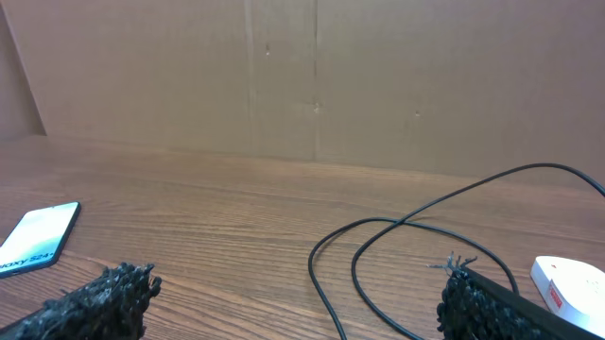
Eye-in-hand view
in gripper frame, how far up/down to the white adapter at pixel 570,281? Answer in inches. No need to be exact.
Move 6 inches down.
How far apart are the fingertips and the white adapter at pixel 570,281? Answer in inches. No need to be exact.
14 inches away.
